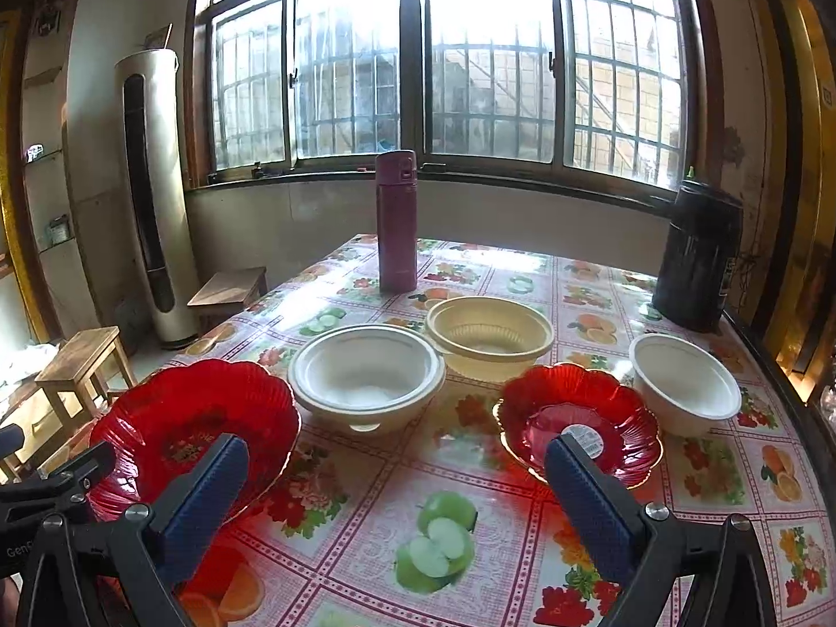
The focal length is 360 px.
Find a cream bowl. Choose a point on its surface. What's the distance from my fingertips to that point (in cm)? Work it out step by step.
Where the fingertips would meet: at (398, 430), depth ≈ 12.9 cm
Cream bowl: at (364, 377), depth ≈ 36.4 cm
Forward = object depth - fingertip depth = 36.4 - 12.9 = 23.5 cm
Right of the fingertips ≈ -3.3 cm
Down from the fingertips ≈ 1.0 cm
Straight-line distance = √(forward² + right² + down²) = √(23.5² + (-3.3)² + 1.0²) = 23.8 cm
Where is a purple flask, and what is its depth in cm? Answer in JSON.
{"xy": [397, 169], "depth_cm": 46.9}
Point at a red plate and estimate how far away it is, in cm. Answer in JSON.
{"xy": [551, 398], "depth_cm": 32.3}
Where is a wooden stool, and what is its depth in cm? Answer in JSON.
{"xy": [230, 291], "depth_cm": 131.9}
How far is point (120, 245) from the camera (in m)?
1.591
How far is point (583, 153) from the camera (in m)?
1.242
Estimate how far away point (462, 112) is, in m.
1.347
